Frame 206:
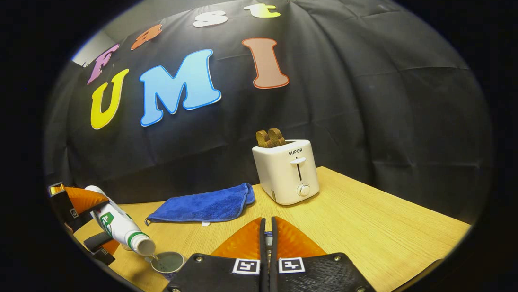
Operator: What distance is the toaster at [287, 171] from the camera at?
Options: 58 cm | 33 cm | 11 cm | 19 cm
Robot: 33 cm
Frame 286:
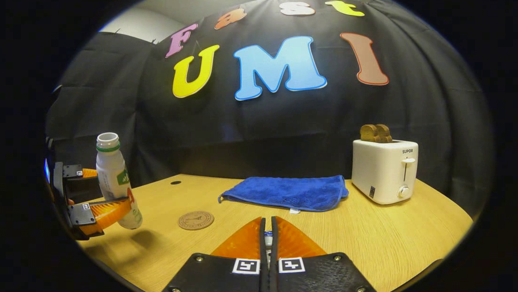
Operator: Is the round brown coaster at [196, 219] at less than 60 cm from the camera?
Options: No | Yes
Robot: Yes
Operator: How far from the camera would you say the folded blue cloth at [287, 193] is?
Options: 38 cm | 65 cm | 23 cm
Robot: 38 cm
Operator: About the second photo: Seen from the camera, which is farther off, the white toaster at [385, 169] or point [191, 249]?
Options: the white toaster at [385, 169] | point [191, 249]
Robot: the white toaster at [385, 169]
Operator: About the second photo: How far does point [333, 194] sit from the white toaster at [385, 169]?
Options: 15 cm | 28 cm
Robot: 15 cm
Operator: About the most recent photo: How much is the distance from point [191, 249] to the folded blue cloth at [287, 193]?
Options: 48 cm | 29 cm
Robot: 29 cm
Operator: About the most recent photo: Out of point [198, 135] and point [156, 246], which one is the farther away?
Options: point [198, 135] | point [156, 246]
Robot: point [198, 135]
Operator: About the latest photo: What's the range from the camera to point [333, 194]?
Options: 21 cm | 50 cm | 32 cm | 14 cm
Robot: 32 cm
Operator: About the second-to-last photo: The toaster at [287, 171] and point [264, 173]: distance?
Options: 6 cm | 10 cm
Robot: 10 cm
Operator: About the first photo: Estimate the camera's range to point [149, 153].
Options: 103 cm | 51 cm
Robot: 51 cm
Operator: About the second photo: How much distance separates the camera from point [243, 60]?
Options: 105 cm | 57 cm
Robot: 57 cm
